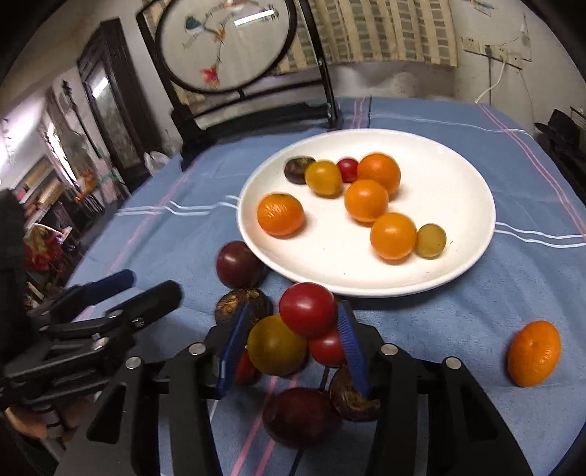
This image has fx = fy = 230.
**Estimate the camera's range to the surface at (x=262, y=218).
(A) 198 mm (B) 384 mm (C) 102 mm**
A

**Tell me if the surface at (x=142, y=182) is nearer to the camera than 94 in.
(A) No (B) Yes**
B

